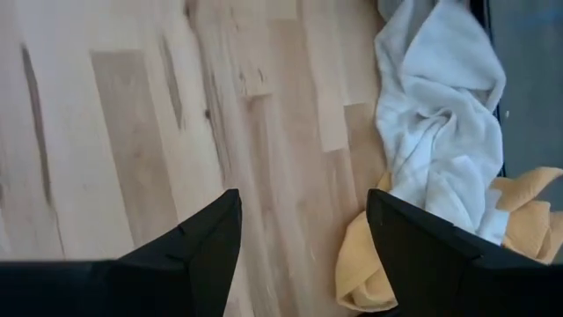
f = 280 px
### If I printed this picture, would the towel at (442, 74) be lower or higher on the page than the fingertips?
higher

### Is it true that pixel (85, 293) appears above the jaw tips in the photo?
no

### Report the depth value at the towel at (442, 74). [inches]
14.2 inches

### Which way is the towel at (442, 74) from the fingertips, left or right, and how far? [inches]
right by 7.9 inches

